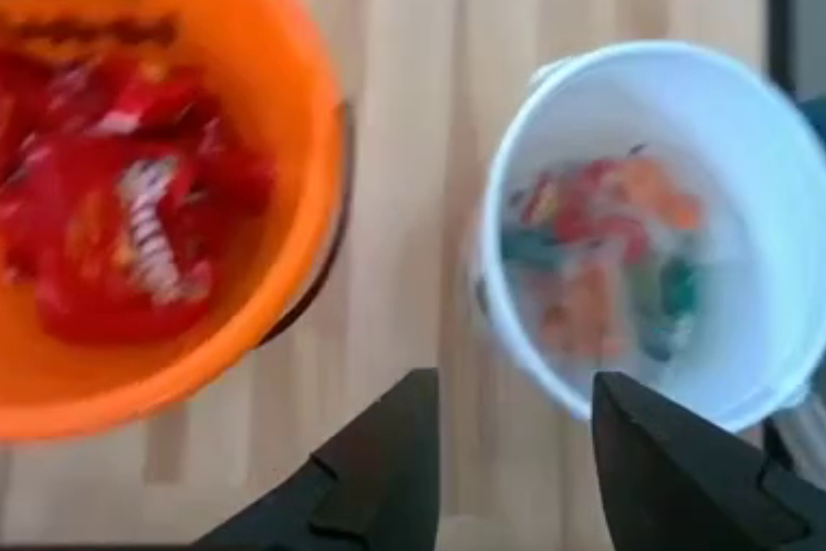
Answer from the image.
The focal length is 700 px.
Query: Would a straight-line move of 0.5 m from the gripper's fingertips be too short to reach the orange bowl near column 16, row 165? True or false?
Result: false
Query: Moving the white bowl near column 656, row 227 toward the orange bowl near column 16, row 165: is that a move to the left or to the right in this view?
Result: left
